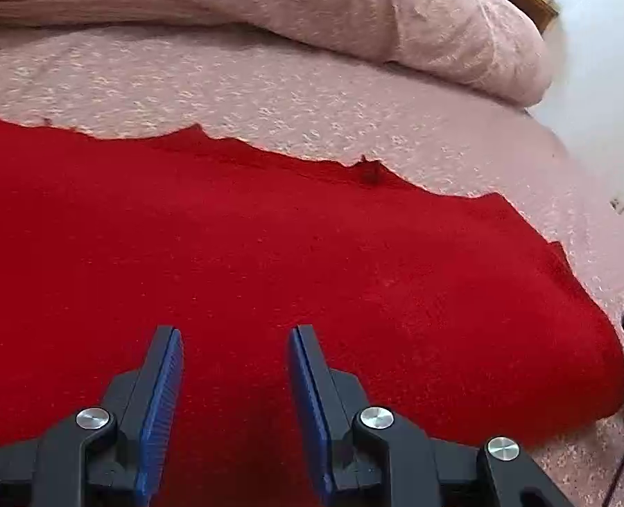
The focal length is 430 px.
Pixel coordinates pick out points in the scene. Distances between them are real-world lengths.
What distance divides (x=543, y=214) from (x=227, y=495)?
18.42 inches

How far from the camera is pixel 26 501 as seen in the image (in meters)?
0.058

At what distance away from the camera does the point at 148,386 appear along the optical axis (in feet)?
0.285

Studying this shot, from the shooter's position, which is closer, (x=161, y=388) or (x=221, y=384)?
(x=161, y=388)

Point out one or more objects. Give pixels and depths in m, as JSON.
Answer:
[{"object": "floral bed sheet", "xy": [167, 76], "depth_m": 0.327}, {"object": "red knit garment", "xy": [202, 291], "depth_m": 0.163}]

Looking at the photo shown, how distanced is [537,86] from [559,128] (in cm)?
115.6

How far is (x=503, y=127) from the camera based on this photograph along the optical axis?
0.616 m

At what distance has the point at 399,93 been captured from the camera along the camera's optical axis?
503mm

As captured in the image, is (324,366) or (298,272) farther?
(298,272)

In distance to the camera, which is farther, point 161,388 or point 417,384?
point 417,384

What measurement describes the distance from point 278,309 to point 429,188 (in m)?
0.258

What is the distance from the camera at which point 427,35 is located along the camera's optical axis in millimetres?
534

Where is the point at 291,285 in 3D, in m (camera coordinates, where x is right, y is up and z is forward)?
(-0.009, -0.014, 0.183)

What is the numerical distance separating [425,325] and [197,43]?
357mm

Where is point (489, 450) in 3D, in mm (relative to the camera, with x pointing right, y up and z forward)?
(37, -39, 73)

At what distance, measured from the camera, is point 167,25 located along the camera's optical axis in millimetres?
386

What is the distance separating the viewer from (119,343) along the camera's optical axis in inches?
5.22

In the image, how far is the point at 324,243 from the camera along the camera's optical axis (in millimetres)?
213
